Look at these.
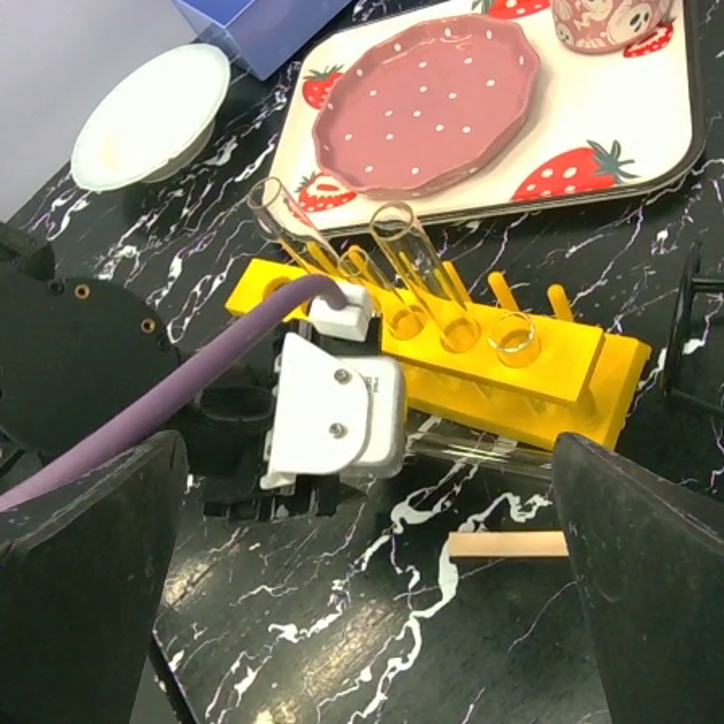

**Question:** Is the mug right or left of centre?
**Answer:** right

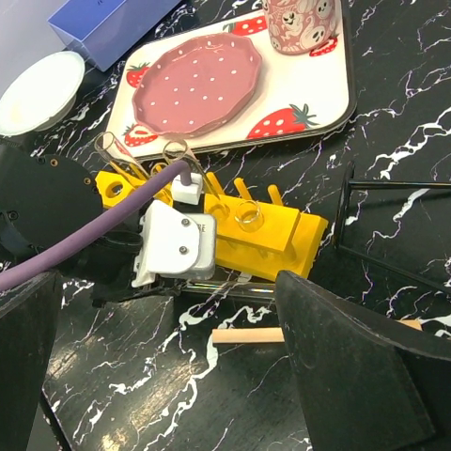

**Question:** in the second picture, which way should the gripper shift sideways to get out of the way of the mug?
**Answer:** left

